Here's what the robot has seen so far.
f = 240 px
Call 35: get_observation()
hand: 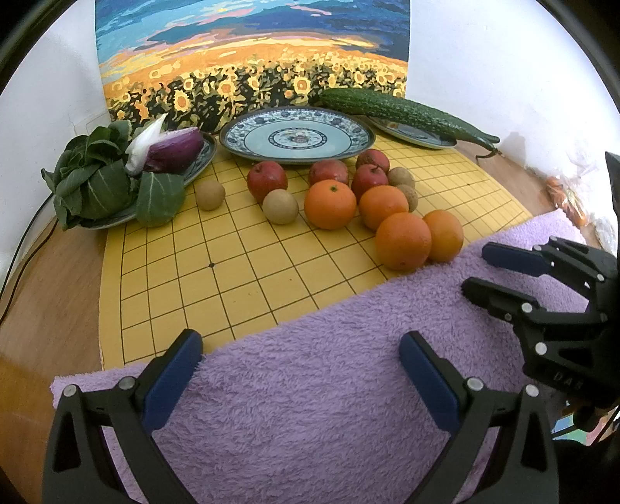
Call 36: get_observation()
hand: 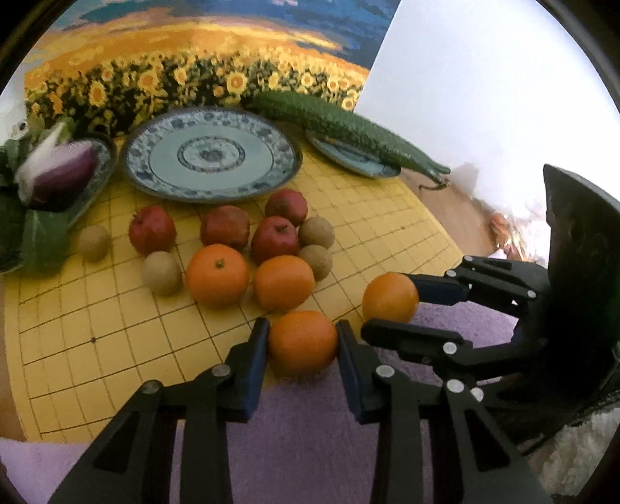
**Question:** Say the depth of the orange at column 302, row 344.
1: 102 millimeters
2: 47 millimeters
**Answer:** 1

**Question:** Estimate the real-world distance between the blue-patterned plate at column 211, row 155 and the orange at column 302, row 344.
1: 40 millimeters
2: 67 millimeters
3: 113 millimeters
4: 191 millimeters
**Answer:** 4

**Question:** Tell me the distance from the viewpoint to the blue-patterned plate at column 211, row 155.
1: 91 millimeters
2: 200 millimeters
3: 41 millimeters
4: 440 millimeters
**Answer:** 2

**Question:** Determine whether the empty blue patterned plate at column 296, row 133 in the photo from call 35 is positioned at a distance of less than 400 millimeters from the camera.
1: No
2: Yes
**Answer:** 2

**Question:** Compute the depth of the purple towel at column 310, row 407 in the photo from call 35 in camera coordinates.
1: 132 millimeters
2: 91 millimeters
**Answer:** 2

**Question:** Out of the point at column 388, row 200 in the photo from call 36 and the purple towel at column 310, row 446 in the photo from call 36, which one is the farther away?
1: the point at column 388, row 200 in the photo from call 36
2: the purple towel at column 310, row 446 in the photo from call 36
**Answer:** 1

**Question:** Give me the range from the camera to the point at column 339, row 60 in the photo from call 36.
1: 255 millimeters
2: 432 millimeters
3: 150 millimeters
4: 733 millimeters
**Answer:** 1

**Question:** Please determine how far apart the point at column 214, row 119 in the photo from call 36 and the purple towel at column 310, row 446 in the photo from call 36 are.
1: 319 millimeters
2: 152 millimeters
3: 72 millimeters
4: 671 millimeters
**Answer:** 1

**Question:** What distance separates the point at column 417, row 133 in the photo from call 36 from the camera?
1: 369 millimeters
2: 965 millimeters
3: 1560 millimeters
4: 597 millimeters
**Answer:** 1

